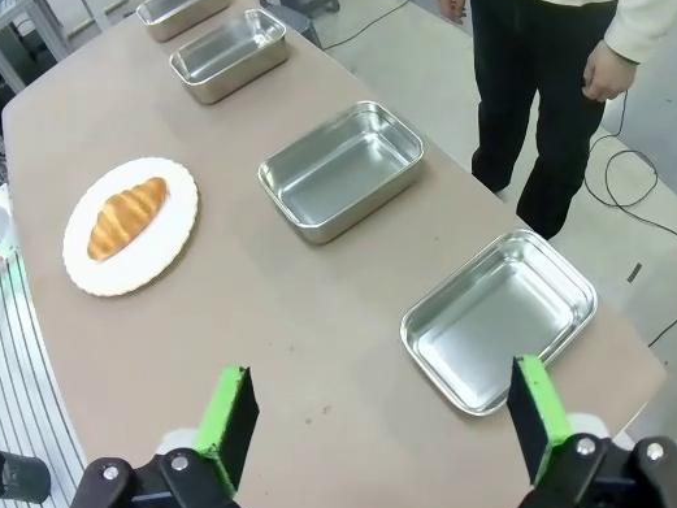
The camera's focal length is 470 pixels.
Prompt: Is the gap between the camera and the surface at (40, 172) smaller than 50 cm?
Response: no

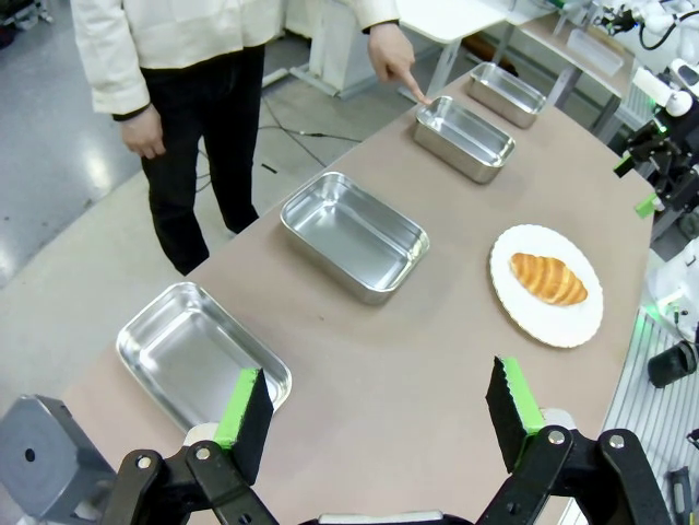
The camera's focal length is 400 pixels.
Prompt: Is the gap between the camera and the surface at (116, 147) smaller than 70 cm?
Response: no

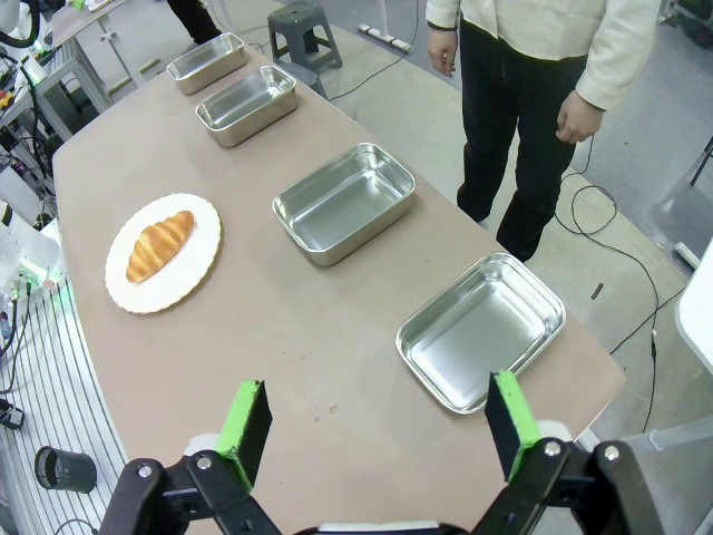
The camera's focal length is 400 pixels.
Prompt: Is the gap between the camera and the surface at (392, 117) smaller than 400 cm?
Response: yes

